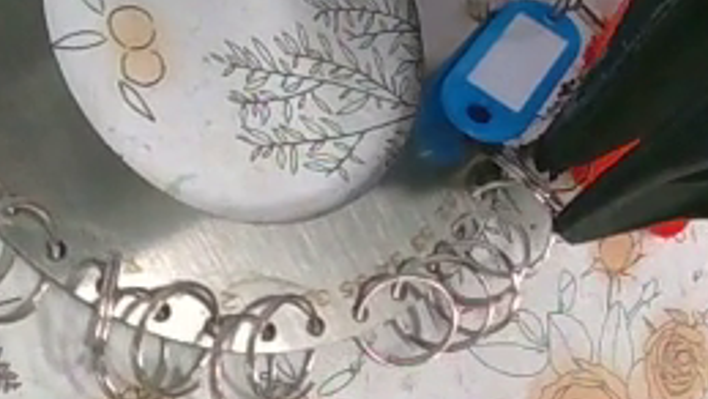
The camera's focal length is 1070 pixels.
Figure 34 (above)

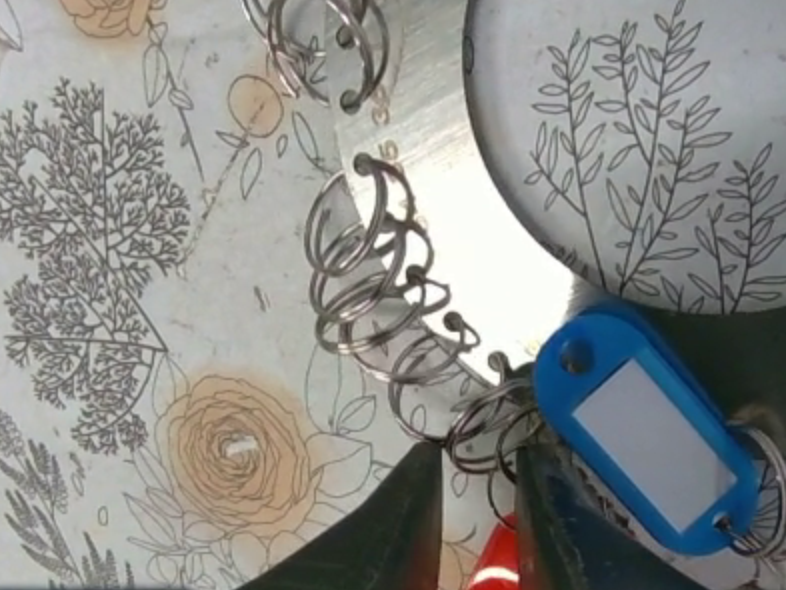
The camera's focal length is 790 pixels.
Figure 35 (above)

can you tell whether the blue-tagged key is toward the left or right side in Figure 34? right
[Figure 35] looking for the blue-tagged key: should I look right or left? right
